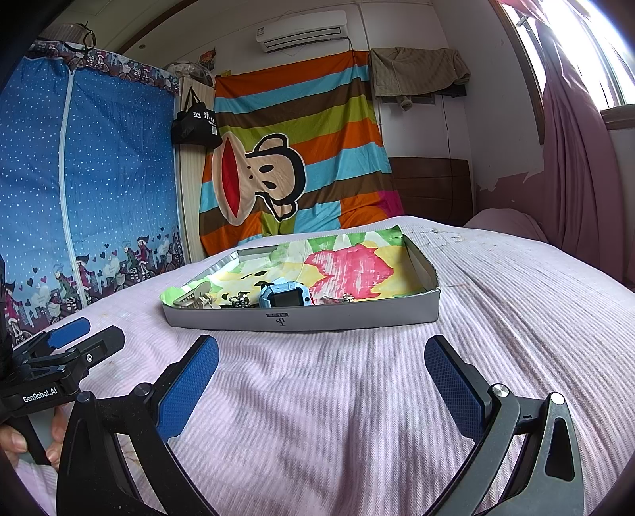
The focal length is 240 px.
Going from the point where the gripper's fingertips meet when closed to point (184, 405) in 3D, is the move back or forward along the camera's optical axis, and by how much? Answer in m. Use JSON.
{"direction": "back", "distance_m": 0.060}

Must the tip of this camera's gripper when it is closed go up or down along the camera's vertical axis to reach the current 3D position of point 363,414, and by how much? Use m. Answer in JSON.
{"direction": "down", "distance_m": 0.068}

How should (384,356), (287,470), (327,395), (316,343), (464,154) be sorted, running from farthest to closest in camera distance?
(464,154) > (316,343) > (384,356) > (327,395) > (287,470)

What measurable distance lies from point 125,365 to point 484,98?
1.968 metres

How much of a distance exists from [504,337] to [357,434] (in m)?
0.141

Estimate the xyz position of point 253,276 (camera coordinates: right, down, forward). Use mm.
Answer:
(-116, 16, 424)

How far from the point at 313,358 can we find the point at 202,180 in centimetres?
163.4

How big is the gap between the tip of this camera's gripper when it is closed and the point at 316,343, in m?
0.110

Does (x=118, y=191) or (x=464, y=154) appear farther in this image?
(x=464, y=154)

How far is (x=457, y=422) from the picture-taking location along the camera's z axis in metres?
0.064

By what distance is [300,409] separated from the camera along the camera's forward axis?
0.538 ft

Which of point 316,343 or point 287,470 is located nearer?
point 287,470

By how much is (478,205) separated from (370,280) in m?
1.642

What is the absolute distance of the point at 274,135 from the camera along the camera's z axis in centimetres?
158.0

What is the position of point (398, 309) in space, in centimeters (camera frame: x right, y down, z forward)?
(7.4, 3.9, 21.8)

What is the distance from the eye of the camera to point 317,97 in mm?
1507

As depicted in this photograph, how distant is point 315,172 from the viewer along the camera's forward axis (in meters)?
1.558

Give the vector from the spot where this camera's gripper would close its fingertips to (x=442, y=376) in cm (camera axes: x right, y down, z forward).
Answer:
(4.9, 0.8, -4.6)

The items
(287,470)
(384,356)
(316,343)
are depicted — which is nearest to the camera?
(287,470)

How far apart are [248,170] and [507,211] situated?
5.163 ft

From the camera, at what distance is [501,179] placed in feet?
3.588

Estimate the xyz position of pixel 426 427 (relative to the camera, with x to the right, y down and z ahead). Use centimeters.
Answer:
(6.6, 9.8, 11.6)

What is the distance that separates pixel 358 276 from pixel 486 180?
1.537 m

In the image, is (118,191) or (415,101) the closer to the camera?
(118,191)

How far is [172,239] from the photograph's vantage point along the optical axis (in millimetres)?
1173

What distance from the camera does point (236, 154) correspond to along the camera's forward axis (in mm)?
1486

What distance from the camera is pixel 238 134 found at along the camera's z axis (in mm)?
1515
